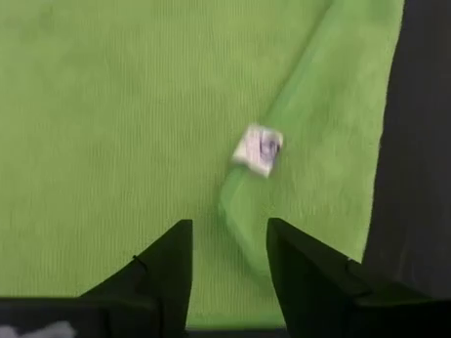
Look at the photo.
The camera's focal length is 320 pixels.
> Depth estimate for the small white tag, please.
15.7 cm
> Width across the small white tag, please.
1.8 cm
> How far does the green cloth near x=72, y=105 lie from the point of view of this shot?
15.3 cm
> If you stretched a string from the green cloth near x=72, y=105 straight to the small white tag near x=261, y=143, how long would it be?
9.4 cm
